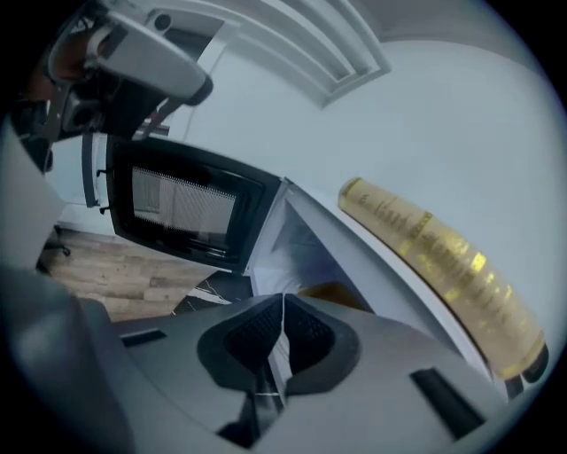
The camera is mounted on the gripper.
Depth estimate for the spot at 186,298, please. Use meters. The camera is 0.209 m from the spot at 186,298.
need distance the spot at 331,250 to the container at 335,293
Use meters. approx 0.214 m
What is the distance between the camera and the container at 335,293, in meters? It's roughly 0.273 m from the lens.
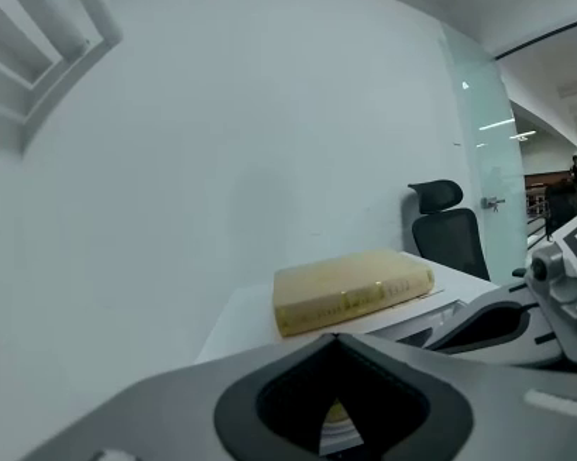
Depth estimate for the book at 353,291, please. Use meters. The camera is 0.244 m from the book at 353,291.
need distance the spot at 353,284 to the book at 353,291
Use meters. approx 0.014 m
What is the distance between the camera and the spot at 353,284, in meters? It's roughly 0.256 m from the lens.
